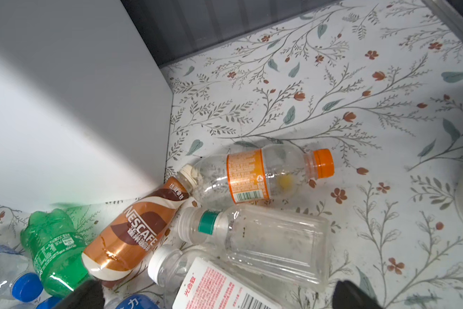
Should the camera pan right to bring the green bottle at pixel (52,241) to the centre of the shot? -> no
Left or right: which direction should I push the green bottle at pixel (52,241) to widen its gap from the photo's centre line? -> left
